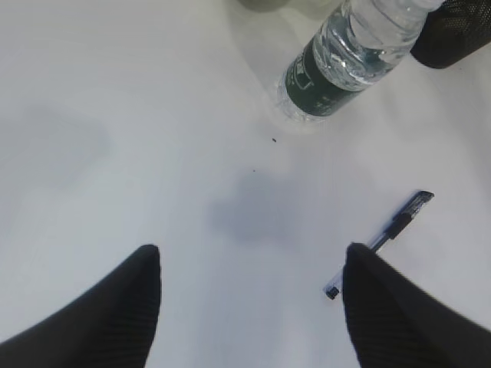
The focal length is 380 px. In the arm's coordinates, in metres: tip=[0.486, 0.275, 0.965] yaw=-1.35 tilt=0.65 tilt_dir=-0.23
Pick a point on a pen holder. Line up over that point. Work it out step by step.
Pen holder: pixel (456, 31)
Where the gripper would land: (172, 257)
Error right in the picture ≈ 0.254 m
Error up in the picture ≈ 0.218 m
Picture right, in the arm's axes = (cos(yaw), sin(yaw)) = (cos(-1.35), sin(-1.35)) = (0.219, -0.976)
Picture up, in the arm's axes = (-sin(yaw), cos(yaw)) = (0.976, 0.219)
Move = error right * picture right + error up * picture up = 0.254 * (0.219, -0.976) + 0.218 * (0.976, 0.219) = (0.268, -0.200) m
New position = tip + move = (0.486, 0.275) + (0.268, -0.200) = (0.754, 0.075) m
Length of the move = sqrt(0.268^2 + (-0.200)^2) = 0.334 m
Lined up before the move (within 0.02 m)? 0.334 >= 0.02, so no
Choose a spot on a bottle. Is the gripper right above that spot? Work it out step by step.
Bottle: pixel (349, 58)
Where the gripper would land: (172, 257)
Error right in the picture ≈ 0.098 m
Error up in the picture ≈ 0.135 m
Picture right, in the arm's axes = (cos(yaw), sin(yaw)) = (cos(-1.35), sin(-1.35)) = (0.219, -0.976)
Picture up, in the arm's axes = (-sin(yaw), cos(yaw)) = (0.976, 0.219)
Move = error right * picture right + error up * picture up = 0.098 * (0.219, -0.976) + 0.135 * (0.976, 0.219) = (0.153, -0.066) m
New position = tip + move = (0.486, 0.275) + (0.153, -0.066) = (0.639, 0.209) m
Length of the move = sqrt(0.153^2 + (-0.066)^2) = 0.167 m
Lined up (within 0.02 m)? 0.167 >= 0.02, so no
